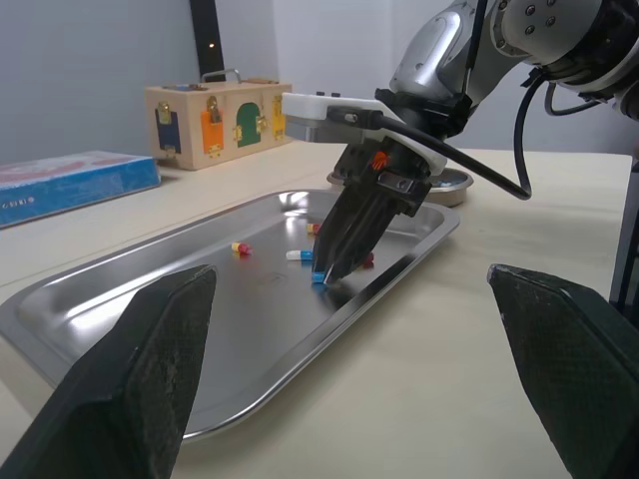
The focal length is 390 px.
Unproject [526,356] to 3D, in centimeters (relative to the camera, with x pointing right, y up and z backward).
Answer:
(4.4, -2.6, -8.5)

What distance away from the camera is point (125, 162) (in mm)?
570

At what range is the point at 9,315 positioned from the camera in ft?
0.749

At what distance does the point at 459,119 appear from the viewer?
10.40 inches

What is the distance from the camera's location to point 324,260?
0.942 feet

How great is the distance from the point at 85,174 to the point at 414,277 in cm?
48.1

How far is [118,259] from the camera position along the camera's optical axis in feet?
0.994

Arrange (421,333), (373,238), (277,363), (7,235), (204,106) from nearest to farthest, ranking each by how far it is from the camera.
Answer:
(277,363)
(421,333)
(373,238)
(7,235)
(204,106)

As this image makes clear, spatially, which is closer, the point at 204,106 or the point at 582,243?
the point at 582,243

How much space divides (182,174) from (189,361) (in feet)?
2.107

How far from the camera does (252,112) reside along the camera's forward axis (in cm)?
76.5

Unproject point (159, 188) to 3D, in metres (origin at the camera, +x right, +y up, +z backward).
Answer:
(-0.252, 0.078, -0.601)

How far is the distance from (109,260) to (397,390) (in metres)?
0.236

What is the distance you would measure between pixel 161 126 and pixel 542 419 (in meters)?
0.743

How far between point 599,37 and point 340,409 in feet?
0.839

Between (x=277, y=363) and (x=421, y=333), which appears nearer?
(x=277, y=363)

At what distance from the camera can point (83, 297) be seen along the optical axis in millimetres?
279

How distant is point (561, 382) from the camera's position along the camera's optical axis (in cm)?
7.3

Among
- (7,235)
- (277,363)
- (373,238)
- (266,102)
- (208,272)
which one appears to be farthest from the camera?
(266,102)

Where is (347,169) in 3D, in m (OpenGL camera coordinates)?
(0.017, 0.048, -0.273)

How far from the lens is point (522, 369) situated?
0.287 ft

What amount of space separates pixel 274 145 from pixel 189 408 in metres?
0.812
